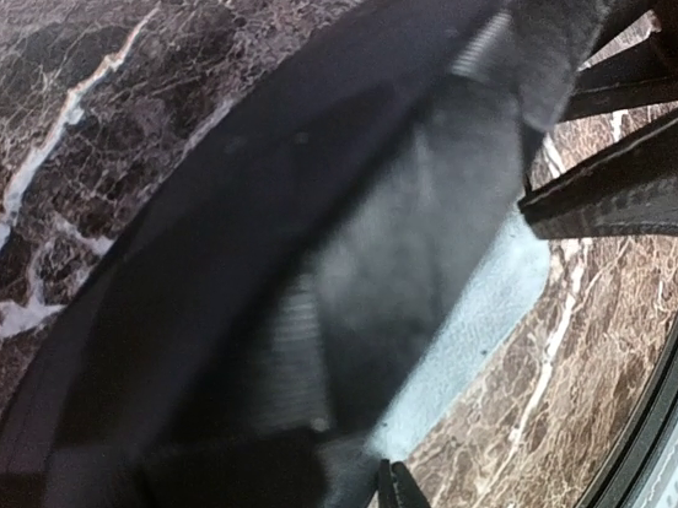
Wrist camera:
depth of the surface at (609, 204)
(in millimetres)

It's 68 millimetres away.

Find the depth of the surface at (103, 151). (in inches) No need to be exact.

The surface at (103, 151) sits about 4 inches away.

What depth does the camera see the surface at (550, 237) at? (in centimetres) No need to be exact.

It's about 9 centimetres away.

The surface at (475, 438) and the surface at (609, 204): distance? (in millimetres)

About 90 millimetres apart.

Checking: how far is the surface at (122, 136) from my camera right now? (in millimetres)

91 millimetres or so.

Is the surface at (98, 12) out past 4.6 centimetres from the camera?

Yes

